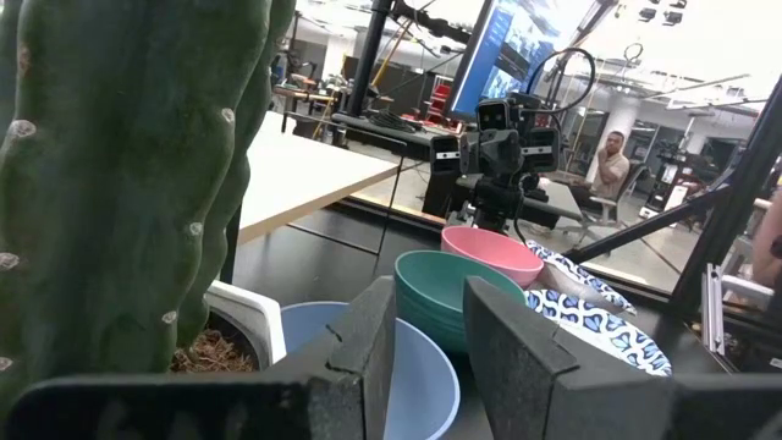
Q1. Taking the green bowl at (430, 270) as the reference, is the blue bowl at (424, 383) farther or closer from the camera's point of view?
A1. Closer

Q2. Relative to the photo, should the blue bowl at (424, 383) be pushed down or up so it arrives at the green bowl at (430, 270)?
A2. Up

